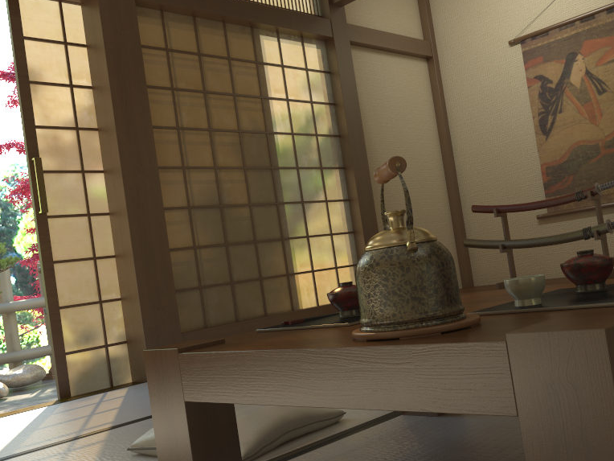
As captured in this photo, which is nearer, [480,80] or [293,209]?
[293,209]

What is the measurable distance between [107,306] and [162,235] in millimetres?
513

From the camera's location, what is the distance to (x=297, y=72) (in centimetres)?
530

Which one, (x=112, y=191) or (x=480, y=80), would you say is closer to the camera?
(x=112, y=191)

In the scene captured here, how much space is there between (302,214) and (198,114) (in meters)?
1.07

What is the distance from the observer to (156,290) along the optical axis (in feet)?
13.2

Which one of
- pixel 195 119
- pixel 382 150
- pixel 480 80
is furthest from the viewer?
pixel 480 80

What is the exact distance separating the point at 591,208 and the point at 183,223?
10.6 ft

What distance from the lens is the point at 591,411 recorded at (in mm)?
878

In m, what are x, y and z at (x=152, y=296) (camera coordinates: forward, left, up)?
(3.99, 0.88, -0.37)

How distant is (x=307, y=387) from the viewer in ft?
3.95

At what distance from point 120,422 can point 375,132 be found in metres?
3.74

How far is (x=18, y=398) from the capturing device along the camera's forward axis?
483 centimetres

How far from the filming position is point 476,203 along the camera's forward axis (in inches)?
251

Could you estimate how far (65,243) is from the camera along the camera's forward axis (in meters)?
3.88

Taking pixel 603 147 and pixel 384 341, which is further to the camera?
pixel 603 147

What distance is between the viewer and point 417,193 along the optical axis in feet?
20.2

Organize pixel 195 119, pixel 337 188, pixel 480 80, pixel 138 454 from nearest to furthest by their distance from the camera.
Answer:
pixel 138 454
pixel 195 119
pixel 337 188
pixel 480 80

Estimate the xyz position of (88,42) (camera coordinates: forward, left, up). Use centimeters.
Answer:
(412, 127, 110)

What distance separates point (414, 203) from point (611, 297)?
4.84 metres

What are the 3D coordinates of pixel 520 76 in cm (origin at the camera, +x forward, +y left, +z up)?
(604, -176, 128)

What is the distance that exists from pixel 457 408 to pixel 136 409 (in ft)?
7.31

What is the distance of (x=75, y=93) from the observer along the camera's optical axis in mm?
4062
